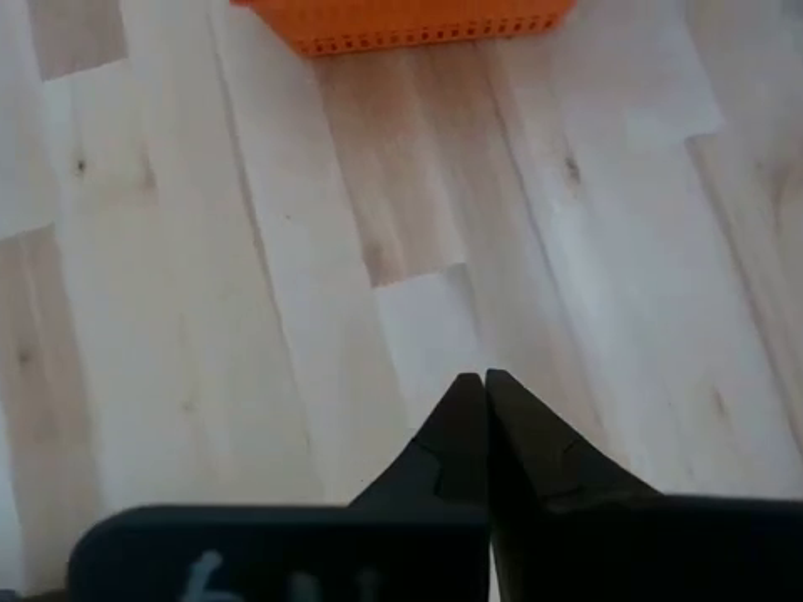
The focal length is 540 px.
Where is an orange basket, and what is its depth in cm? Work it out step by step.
Location: (325, 25)
Endpoints: (271, 28), (551, 28)
Apparent size = 551 - 271 = 280 px
Physical size ≈ 12.6 cm
Distance from the camera = focal length × physical size / apparent size = 540 × 12.6 / 280 = 24.3 cm
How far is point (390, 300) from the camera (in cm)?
23.9
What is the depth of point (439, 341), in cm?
23.6
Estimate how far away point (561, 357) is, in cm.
23.2
